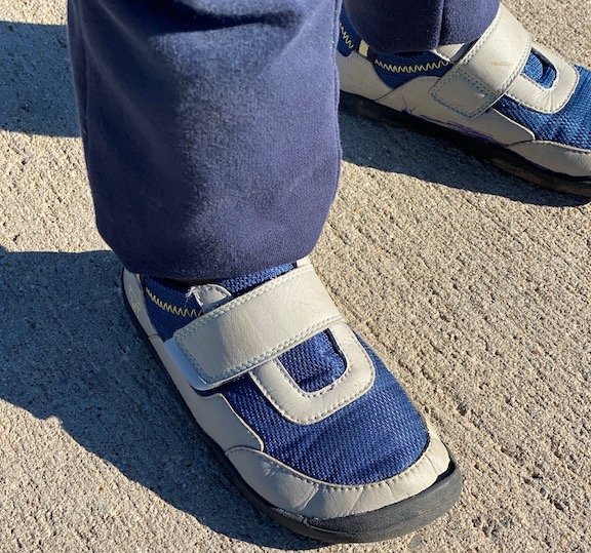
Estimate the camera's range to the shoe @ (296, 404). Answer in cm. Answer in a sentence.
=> From where the picture was taken, the shoe @ (296, 404) is about 49.5 cm away.
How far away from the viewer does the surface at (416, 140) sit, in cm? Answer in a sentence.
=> The surface at (416, 140) lies at roughly 64.9 cm from the camera.
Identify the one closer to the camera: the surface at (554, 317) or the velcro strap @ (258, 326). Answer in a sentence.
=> Checking the surface at (554, 317) against the velcro strap @ (258, 326), the one with less depth is the velcro strap @ (258, 326).
